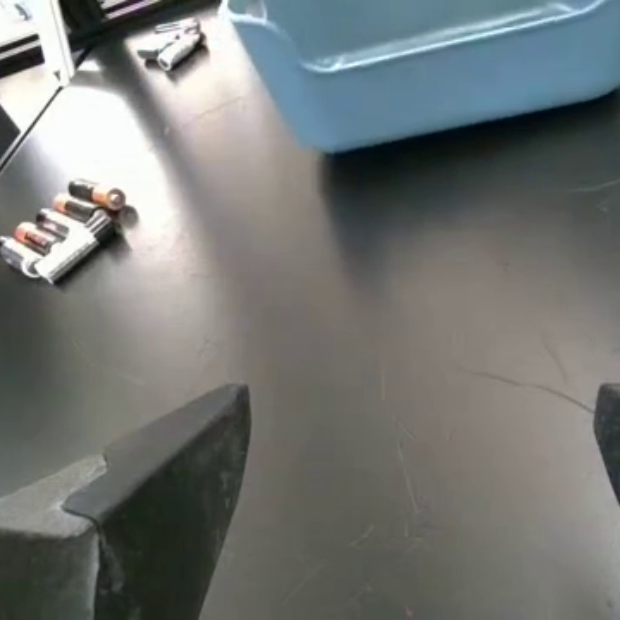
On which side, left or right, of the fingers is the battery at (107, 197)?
left
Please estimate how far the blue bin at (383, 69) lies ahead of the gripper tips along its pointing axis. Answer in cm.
19.3
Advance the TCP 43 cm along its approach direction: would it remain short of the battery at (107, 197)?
no
